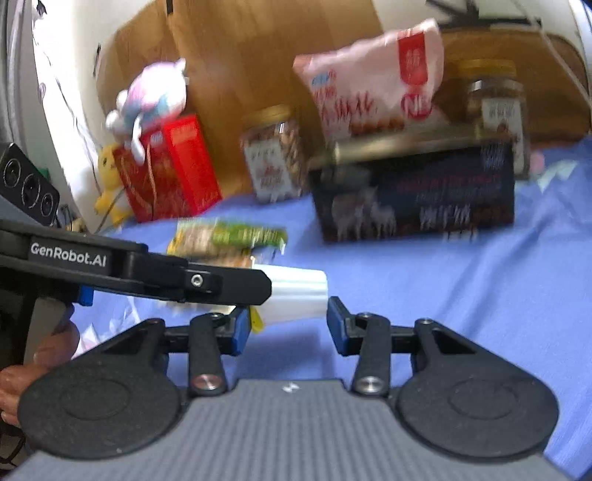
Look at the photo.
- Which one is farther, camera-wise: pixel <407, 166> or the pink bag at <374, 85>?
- The pink bag at <374, 85>
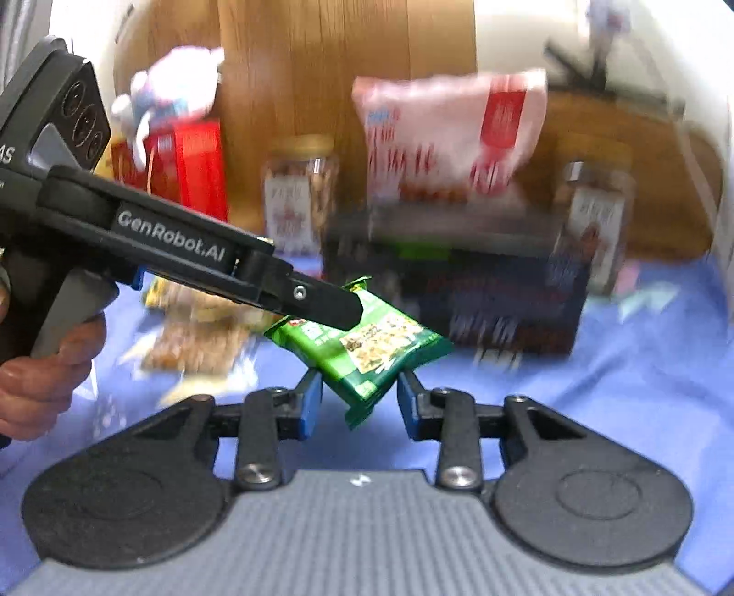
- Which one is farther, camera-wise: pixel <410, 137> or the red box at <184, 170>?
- The red box at <184, 170>
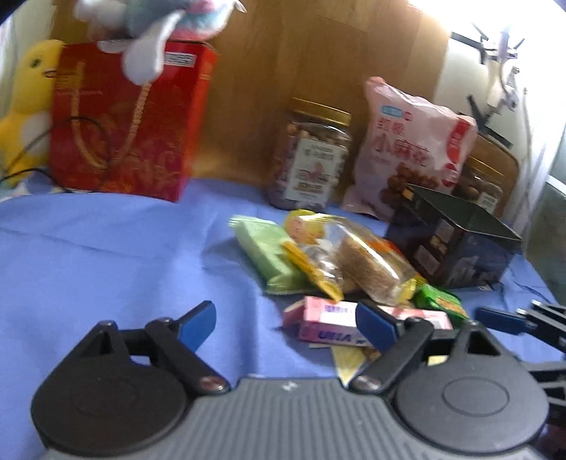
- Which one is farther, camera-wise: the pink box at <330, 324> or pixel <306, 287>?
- Pixel <306, 287>
